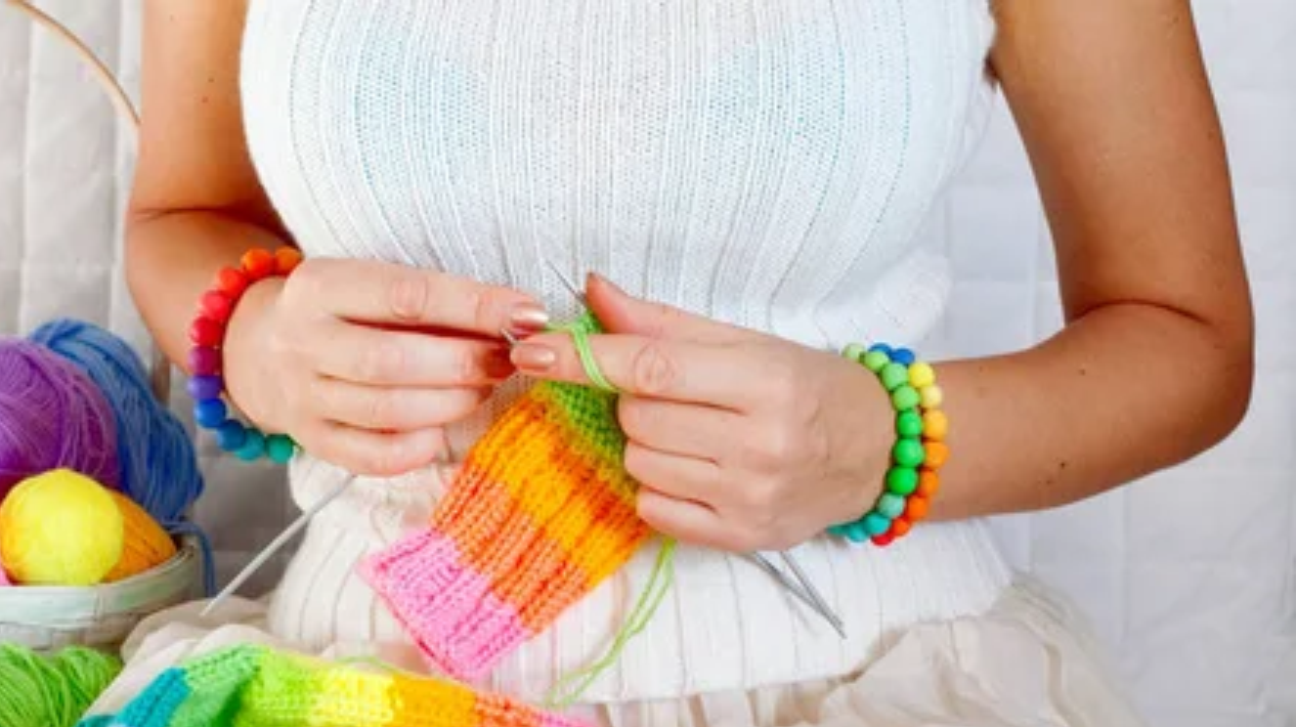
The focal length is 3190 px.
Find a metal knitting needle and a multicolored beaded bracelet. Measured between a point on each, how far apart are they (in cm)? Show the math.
Metal knitting needle: at (760, 561), depth ≈ 107.8 cm
Multicolored beaded bracelet: at (209, 356), depth ≈ 112.6 cm
Offset in the image plane ≈ 20.3 cm
Depth offset = 112.6 - 107.8 = 4.8 cm
Straight-line distance = sqrt(offset in the image plane^2 + depth offset^2) = sqrt(20.3^2 + 4.8^2) = 20.9 cm
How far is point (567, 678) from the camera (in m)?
1.08
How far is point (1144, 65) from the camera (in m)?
1.13
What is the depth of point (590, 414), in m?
1.06
